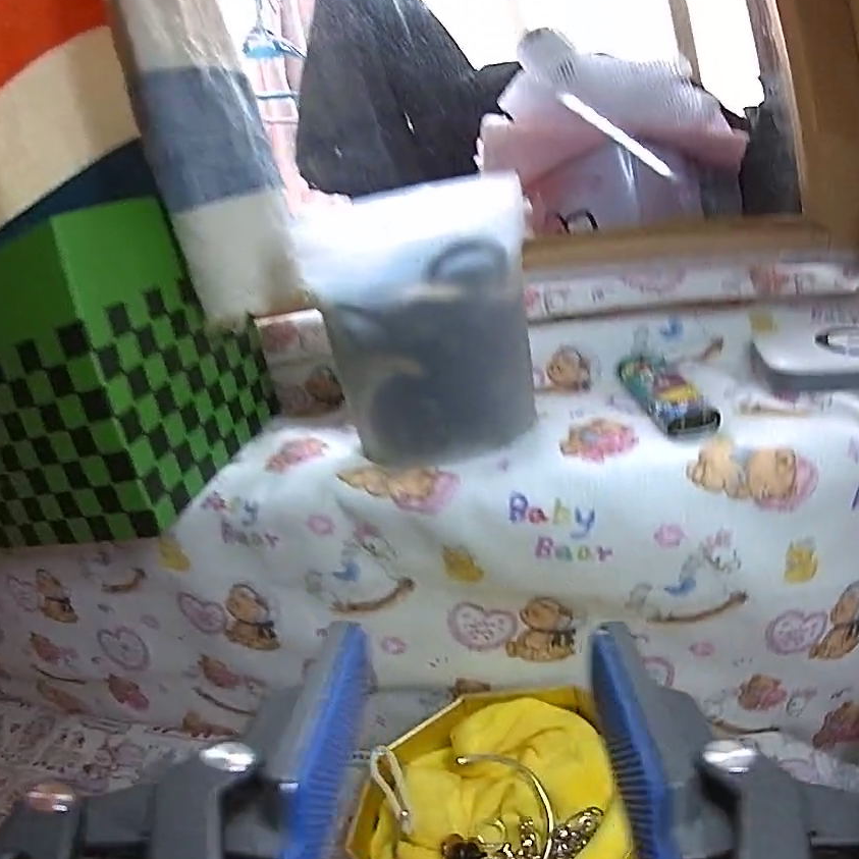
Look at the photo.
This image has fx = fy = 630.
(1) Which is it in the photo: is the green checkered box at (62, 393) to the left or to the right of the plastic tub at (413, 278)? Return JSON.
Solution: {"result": "left"}
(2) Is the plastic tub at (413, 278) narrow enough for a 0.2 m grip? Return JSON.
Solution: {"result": true}
